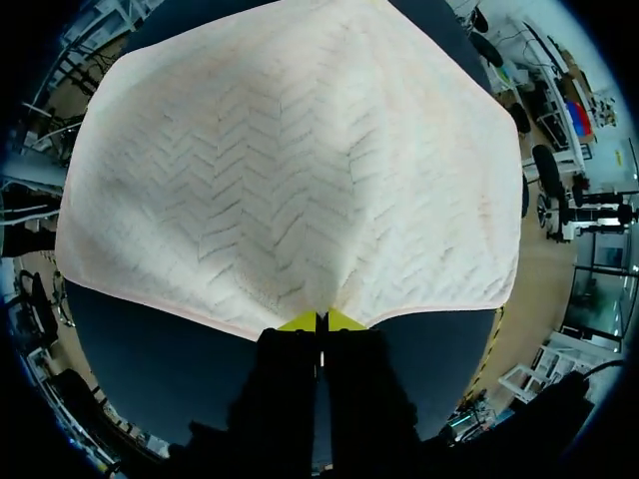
Give me the depth of point (x=287, y=275).
Point (x=287, y=275) sits about 171mm away.
Which object lies further away from the lens, point (x=451, y=173) or the towel seen at (x=291, y=170)?
Point (x=451, y=173) is farther.
What distance is point (x=335, y=138) from the camera at?
Estimated at 170mm.
Find the depth of point (x=331, y=227).
175mm from the camera.
